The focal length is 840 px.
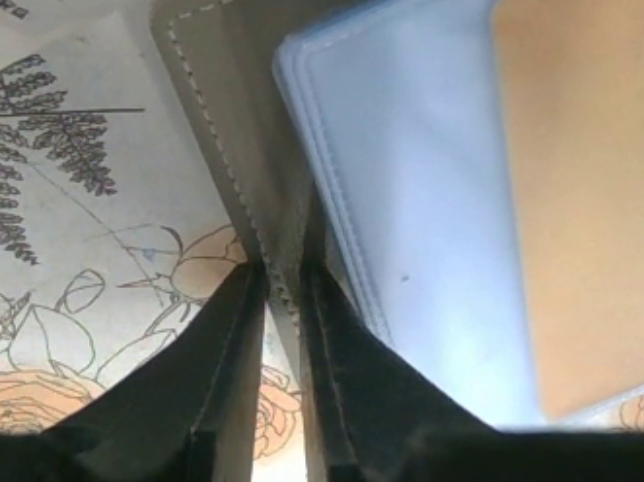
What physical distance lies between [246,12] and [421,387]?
0.194ft

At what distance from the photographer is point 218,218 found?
0.142m

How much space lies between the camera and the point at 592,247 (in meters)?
0.136

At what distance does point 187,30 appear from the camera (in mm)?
119

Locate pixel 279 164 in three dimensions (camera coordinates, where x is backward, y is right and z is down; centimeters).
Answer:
(-13.6, -0.7, -1.3)

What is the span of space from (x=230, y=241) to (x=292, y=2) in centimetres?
4.6

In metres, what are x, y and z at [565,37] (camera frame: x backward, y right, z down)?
(-0.114, 0.033, -0.028)

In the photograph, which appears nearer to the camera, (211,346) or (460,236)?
(211,346)

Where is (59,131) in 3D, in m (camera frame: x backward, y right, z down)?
(-0.127, -0.041, -0.017)

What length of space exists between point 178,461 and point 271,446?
0.368 feet

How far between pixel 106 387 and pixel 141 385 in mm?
74

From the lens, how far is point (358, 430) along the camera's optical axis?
7.9cm

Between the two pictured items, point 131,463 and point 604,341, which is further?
point 604,341

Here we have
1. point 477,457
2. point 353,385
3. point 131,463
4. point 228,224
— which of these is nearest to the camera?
point 477,457

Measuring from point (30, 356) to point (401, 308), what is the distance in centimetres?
7.0

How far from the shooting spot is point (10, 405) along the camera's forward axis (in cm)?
16.0

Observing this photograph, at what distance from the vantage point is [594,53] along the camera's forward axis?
0.116m

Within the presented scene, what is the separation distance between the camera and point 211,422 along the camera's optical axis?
92 millimetres

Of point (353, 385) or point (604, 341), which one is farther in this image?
point (604, 341)

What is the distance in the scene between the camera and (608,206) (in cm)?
13.2

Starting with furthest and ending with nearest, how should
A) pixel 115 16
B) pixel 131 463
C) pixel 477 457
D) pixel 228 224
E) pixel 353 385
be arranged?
1. pixel 228 224
2. pixel 115 16
3. pixel 353 385
4. pixel 131 463
5. pixel 477 457

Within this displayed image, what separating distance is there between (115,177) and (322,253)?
0.117ft

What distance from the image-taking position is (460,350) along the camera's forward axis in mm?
142
